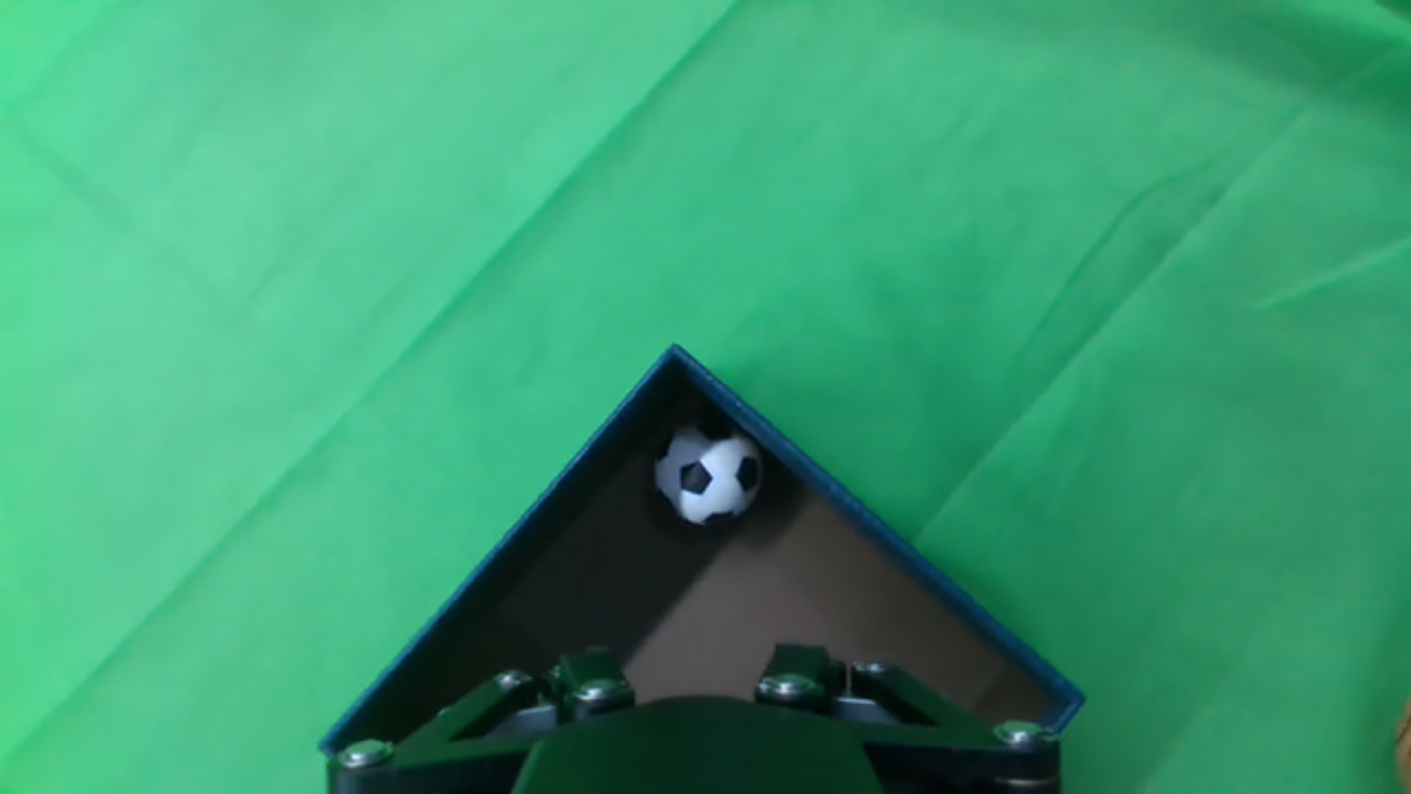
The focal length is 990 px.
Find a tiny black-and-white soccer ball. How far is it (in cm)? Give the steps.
Pixel: (708, 464)
Opposite edges: (655, 474), (761, 474)
Apparent size = 761 - 655 = 106 px
Real size: about 3.3 cm
Distance = focal length * real size / apparent size = 990 * 3.3 / 106 = 30.8 cm
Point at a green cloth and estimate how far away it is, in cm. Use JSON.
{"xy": [1010, 223], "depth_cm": 35.7}
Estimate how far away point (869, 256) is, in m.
0.357
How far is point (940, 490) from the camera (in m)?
0.345
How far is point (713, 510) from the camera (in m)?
0.311
